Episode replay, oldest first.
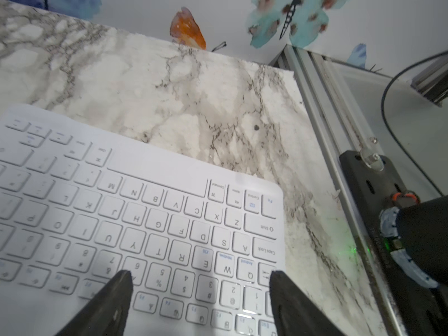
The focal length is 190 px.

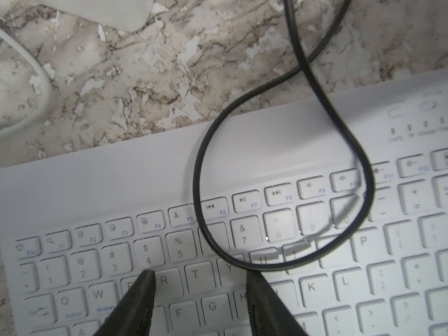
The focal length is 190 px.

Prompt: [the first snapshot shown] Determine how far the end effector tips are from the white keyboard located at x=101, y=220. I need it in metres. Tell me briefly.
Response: 0.084 m.

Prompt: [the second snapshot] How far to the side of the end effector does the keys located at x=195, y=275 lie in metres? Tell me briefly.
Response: Best guess: 0.002 m left.

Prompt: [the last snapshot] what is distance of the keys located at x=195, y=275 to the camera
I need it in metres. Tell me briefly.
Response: Close to 0.090 m.

